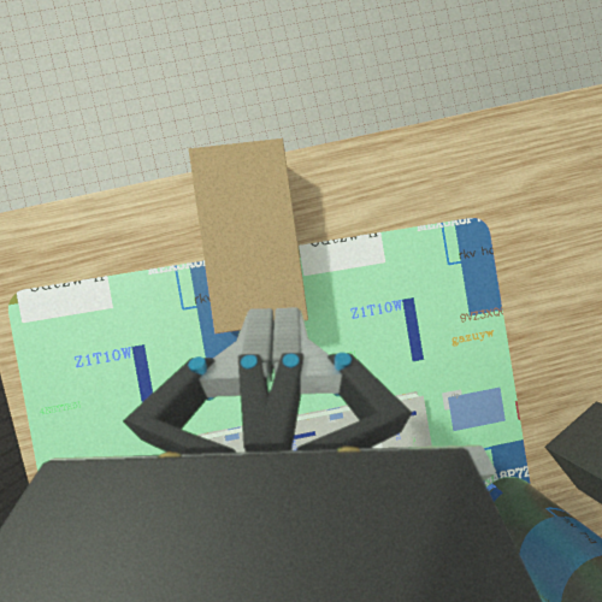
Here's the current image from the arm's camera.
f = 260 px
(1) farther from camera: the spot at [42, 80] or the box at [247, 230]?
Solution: spot at [42, 80]
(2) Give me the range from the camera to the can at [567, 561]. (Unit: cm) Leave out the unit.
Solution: 18.5
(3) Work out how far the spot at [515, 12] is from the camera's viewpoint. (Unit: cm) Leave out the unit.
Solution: 116.2
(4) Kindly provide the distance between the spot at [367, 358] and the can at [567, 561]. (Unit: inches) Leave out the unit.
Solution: 7.3
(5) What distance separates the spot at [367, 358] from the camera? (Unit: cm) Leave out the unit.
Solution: 25.0
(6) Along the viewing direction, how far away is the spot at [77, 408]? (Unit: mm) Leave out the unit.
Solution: 230
